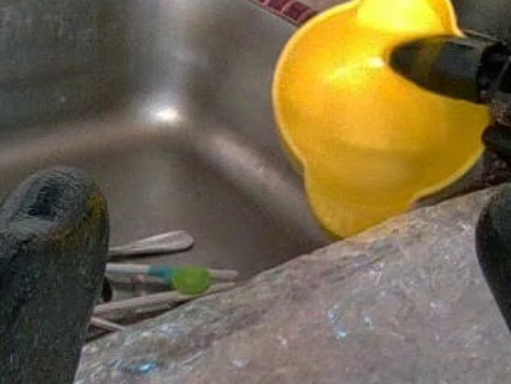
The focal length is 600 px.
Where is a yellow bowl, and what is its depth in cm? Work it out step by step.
Pixel: (362, 118)
Edges: (337, 6), (421, 196)
Span in pixels = sqrt((421 - 337)^2 + (196 - 6)^2) = 208 px
Physical span: about 10.8 cm
Depth = focal length * physical span / span in pixels = 600 * 10.8 / 208 = 31.2 cm
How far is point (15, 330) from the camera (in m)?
0.066
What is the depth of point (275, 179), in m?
0.483
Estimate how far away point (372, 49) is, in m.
0.325
